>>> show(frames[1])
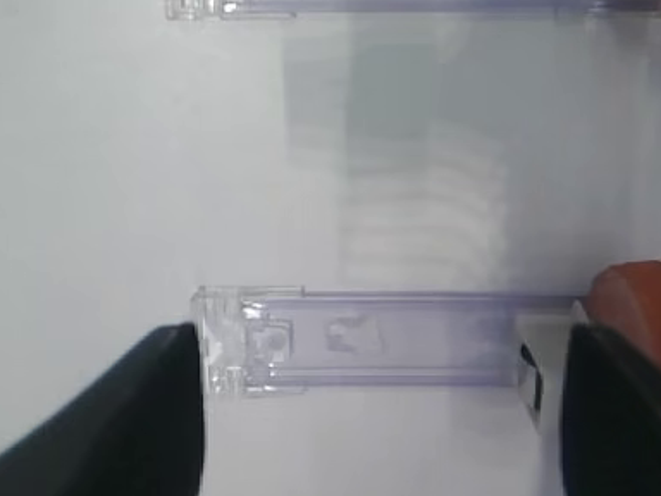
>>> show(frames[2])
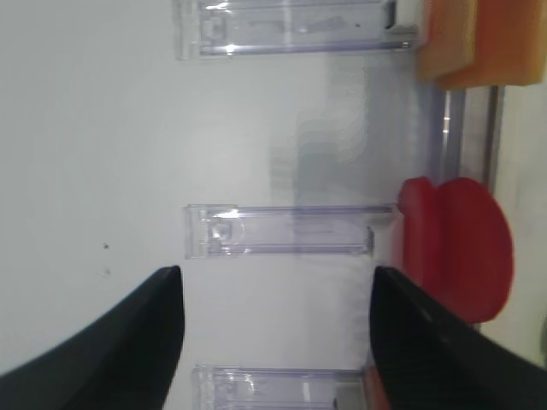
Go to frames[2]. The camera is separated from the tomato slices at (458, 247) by 21.0cm.
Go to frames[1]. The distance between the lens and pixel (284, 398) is 30.0cm.
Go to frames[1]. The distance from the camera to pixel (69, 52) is 25.8cm.
